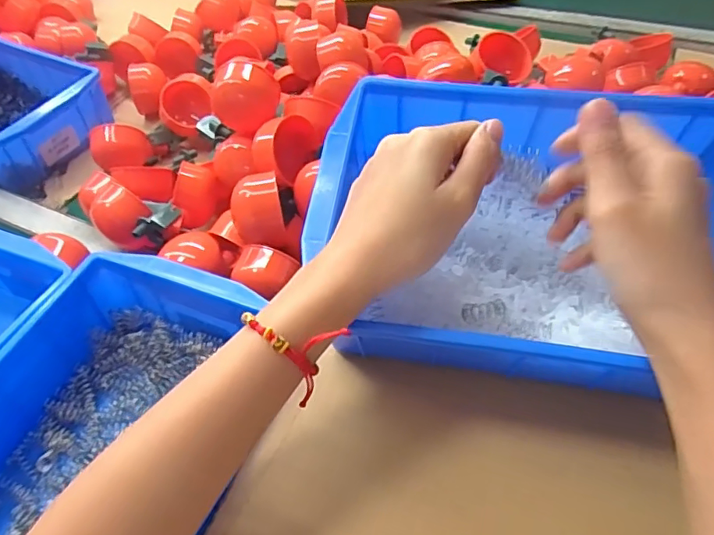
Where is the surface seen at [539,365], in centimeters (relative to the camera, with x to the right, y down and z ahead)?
(10.2, 5.5, 30.2)

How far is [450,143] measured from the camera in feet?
0.899

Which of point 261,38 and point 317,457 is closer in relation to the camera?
point 317,457

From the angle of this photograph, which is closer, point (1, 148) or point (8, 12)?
point (1, 148)

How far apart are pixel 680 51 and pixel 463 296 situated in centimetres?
61.1

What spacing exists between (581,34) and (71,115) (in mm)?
654

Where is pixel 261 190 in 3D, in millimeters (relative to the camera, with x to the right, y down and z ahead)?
(-75, -60, 407)

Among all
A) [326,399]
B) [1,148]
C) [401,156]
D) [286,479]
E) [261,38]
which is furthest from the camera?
[261,38]

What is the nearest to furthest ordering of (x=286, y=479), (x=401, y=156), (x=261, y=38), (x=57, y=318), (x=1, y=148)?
(x=401, y=156), (x=286, y=479), (x=57, y=318), (x=1, y=148), (x=261, y=38)

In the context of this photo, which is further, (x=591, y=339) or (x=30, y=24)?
(x=30, y=24)

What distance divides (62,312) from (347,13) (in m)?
0.573

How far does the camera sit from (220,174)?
50.6cm

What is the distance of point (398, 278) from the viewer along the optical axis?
0.853 ft

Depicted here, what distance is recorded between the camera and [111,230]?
47.9 centimetres

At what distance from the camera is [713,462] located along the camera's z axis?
215 mm

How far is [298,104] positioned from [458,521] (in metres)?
0.377

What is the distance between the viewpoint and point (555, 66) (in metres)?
0.603

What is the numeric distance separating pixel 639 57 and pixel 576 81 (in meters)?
0.117

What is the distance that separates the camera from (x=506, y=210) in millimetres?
373

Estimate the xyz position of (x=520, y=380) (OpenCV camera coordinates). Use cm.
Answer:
(10.1, 7.1, 33.4)

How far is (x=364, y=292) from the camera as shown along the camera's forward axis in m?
0.256

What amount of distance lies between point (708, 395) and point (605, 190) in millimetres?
93

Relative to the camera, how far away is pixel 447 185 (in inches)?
10.29
